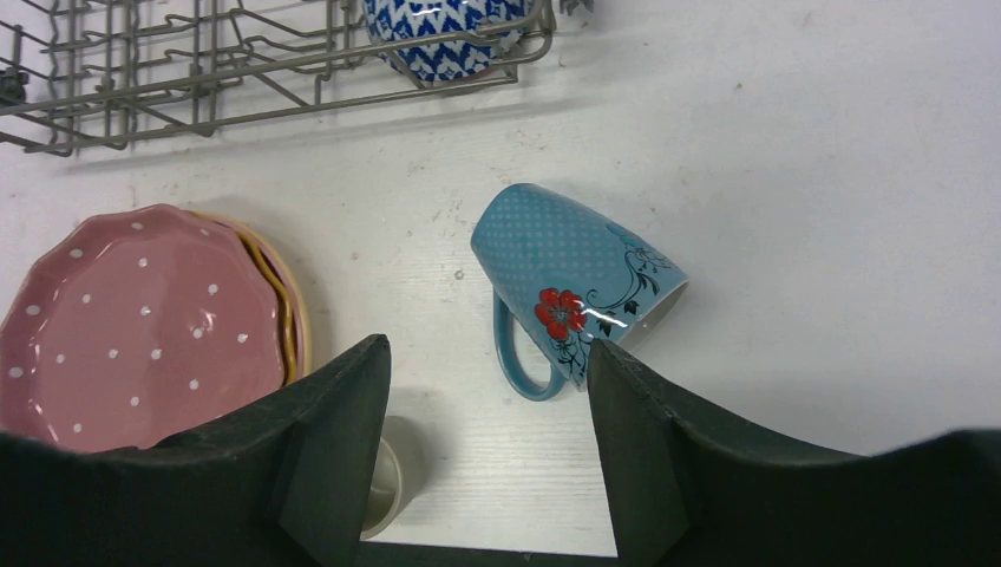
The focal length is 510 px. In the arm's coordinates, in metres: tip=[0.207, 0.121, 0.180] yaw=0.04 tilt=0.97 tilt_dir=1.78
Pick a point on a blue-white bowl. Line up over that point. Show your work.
Blue-white bowl: at (432, 59)
Going straight down, the gripper lands at: (543, 335)
Offset right in the picture ≈ -0.073 m
Offset up in the picture ≈ 0.170 m
Picture right, in the arm's axes = (cos(yaw), sin(yaw)) = (cos(0.04), sin(0.04)) = (0.999, 0.040)
Picture up, in the arm's axes = (-sin(yaw), cos(yaw)) = (-0.040, 0.999)
Move = offset right · picture right + offset up · picture up = -0.073 · (0.999, 0.040) + 0.170 · (-0.040, 0.999) = (-0.080, 0.167) m
Target = tip + move = (0.207, 0.121) + (-0.080, 0.167) = (0.127, 0.288) m
Distance to move = √((-0.080)² + 0.167²) = 0.185 m
Lined up before the move (within 0.02 m)? 0.185 ≥ 0.02, so no
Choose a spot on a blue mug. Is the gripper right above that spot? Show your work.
Blue mug: at (582, 280)
Going straight down, the gripper lands at: (543, 335)
Offset right in the picture ≈ 0.020 m
Offset up in the picture ≈ 0.026 m
Picture right, in the arm's axes = (cos(yaw), sin(yaw)) = (cos(0.04), sin(0.04)) = (0.999, 0.040)
Picture up, in the arm's axes = (-sin(yaw), cos(yaw)) = (-0.040, 0.999)
Move = offset right · picture right + offset up · picture up = 0.020 · (0.999, 0.040) + 0.026 · (-0.040, 0.999) = (0.019, 0.027) m
Target = tip + move = (0.207, 0.121) + (0.019, 0.027) = (0.226, 0.148) m
Distance to move = √(0.019² + 0.027²) = 0.033 m
Lined up (within 0.02 m)? 0.033 ≥ 0.02, so no
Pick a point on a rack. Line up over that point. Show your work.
Rack: at (207, 52)
Going straight down, the gripper lands at: (543, 335)
Offset right in the picture ≈ -0.274 m
Offset up in the picture ≈ 0.216 m
Picture right, in the arm's axes = (cos(yaw), sin(yaw)) = (cos(0.04), sin(0.04)) = (0.999, 0.040)
Picture up, in the arm's axes = (-sin(yaw), cos(yaw)) = (-0.040, 0.999)
Move = offset right · picture right + offset up · picture up = -0.274 · (0.999, 0.040) + 0.216 · (-0.040, 0.999) = (-0.282, 0.205) m
Target = tip + move = (0.207, 0.121) + (-0.282, 0.205) = (-0.075, 0.326) m
Distance to move = √((-0.282)² + 0.205²) = 0.349 m
Lined up before the move (within 0.02 m)? 0.349 ≥ 0.02, so no
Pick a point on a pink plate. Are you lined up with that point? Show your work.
Pink plate: at (141, 349)
Going straight down, the gripper lands at: (543, 335)
Offset right in the picture ≈ -0.271 m
Offset up in the picture ≈ -0.012 m
Picture right, in the arm's axes = (cos(yaw), sin(yaw)) = (cos(0.04), sin(0.04)) = (0.999, 0.040)
Picture up, in the arm's axes = (-sin(yaw), cos(yaw)) = (-0.040, 0.999)
Move = offset right · picture right + offset up · picture up = -0.271 · (0.999, 0.040) + (-0.012) · (-0.040, 0.999) = (-0.270, -0.023) m
Target = tip + move = (0.207, 0.121) + (-0.270, -0.023) = (-0.063, 0.098) m
Distance to move = √((-0.270)² + (-0.023)²) = 0.271 m
Lined up (within 0.02 m)? 0.271 ≥ 0.02, so no
